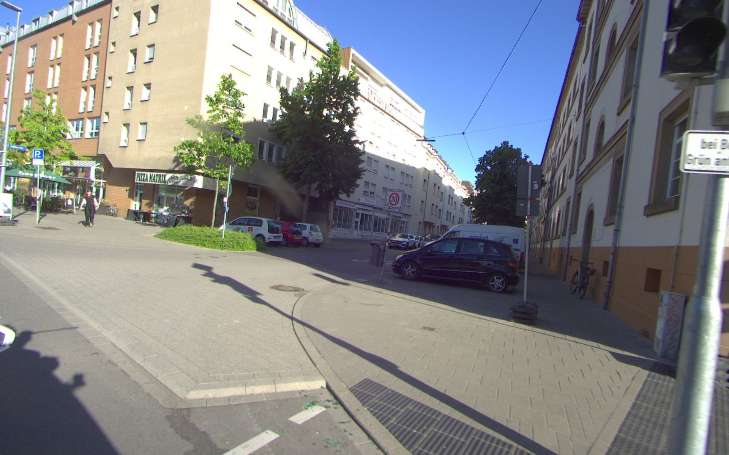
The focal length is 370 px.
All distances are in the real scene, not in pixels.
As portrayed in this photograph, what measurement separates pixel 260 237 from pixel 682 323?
17343 mm

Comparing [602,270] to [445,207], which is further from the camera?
[445,207]

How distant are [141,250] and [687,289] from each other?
1420 cm

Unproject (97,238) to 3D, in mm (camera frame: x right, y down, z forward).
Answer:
(-10283, 40, 14343)

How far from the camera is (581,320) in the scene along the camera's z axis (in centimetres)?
776

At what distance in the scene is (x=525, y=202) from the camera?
739 centimetres

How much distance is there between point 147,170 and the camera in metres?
26.8

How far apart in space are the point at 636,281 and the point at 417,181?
159ft

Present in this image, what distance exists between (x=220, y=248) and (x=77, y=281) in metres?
8.56

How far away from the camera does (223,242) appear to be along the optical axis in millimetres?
15757

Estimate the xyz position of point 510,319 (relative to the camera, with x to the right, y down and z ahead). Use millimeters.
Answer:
(2802, 1529, 7260)

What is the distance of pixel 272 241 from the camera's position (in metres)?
19.7

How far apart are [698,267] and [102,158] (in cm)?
3944

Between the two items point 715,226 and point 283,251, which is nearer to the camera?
point 715,226

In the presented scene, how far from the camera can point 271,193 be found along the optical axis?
31.7 metres

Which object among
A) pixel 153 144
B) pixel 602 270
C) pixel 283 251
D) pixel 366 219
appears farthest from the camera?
pixel 366 219

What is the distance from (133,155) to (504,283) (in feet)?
91.0

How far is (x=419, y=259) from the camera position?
12.4m

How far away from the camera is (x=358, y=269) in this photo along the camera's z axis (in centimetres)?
1465

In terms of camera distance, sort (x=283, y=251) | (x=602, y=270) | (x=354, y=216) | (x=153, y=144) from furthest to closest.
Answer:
(x=354, y=216) > (x=153, y=144) > (x=283, y=251) > (x=602, y=270)

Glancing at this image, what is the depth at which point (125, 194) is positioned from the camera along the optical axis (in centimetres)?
3057

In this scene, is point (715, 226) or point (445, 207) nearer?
point (715, 226)

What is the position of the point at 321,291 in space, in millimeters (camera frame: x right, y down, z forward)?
(-1047, 1213, 8712)
